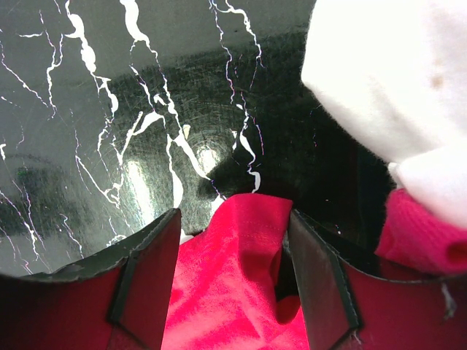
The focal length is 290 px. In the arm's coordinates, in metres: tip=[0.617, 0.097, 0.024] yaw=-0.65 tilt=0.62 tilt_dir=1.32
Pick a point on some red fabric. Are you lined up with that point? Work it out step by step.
Red fabric: pixel (222, 308)
Spot straight below the gripper: (233, 215)
Gap right in the image ≈ -0.007 m
Gap up in the image ≈ -0.060 m
Image right, in the arm's axes = (cos(yaw), sin(yaw)) = (cos(-0.65), sin(-0.65)) = (0.796, -0.605)
Image up, in the arm's axes = (-sin(yaw), cos(yaw)) = (0.605, 0.796)
Move = gap right · image right + gap up · image up = -0.007 · (0.796, -0.605) + (-0.060) · (0.605, 0.796) = (-0.042, -0.044) m
Goal = tip + move = (0.617, 0.097) + (-0.042, -0.044) = (0.575, 0.053) m
Distance to move = √((-0.042)² + (-0.044)²) = 0.061 m
Lined up (within 0.02 m)? 0.061 ≥ 0.02, so no
